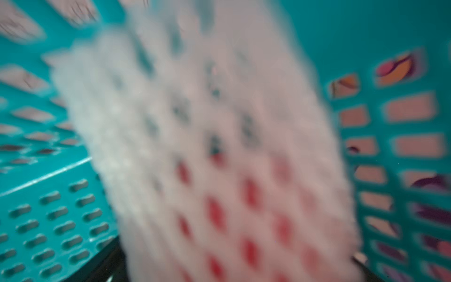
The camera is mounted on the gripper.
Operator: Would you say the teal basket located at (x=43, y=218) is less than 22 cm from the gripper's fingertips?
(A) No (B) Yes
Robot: (B) Yes
